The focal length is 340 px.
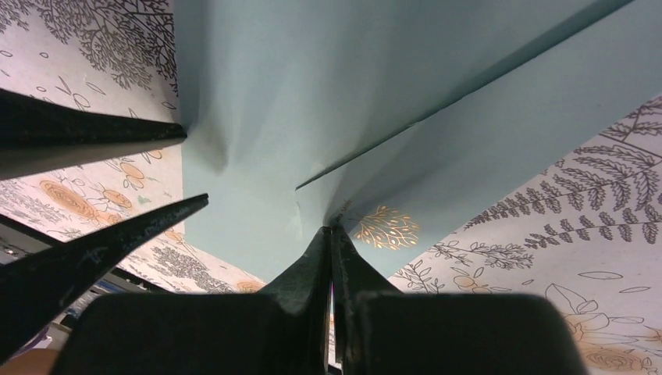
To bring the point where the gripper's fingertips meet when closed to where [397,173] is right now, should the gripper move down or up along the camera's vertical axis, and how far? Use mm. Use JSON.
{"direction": "up", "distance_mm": 24}

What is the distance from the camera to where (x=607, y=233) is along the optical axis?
0.346 ft

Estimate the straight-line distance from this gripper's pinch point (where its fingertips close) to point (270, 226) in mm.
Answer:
34

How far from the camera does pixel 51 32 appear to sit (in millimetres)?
115

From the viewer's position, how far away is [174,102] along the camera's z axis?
0.122 m

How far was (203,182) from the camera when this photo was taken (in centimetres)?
15.5

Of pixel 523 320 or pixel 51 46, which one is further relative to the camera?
pixel 51 46

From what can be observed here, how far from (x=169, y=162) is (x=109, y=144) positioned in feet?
0.187

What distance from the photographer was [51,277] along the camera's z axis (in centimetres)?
7.5

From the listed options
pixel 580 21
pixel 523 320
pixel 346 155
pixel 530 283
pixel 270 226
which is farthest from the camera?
pixel 270 226

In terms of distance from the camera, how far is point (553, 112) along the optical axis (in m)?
0.080

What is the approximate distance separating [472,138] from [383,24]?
39mm

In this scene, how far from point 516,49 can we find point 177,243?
8.66 inches

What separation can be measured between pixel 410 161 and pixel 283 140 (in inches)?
1.70

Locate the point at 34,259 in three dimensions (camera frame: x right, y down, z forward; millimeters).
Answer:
(-65, 15, 73)

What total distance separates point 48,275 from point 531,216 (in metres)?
0.134

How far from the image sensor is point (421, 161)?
104 millimetres

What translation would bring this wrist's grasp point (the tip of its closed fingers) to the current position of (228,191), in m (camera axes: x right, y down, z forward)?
(-0.047, -0.018, 0.004)

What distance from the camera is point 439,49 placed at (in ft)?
0.254

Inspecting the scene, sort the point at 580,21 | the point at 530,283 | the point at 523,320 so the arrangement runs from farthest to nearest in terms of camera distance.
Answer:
the point at 530,283
the point at 580,21
the point at 523,320

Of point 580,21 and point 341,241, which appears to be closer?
point 580,21

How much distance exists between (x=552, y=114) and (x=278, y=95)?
74 millimetres

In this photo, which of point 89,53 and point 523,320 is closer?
point 523,320

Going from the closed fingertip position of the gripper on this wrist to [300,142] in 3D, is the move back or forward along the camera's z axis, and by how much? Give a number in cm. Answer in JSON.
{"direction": "back", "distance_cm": 3.5}

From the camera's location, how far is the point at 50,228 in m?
0.294

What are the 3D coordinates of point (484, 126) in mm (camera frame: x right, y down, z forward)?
(40, -17, 89)

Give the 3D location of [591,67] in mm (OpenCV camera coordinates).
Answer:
(55, -26, 71)
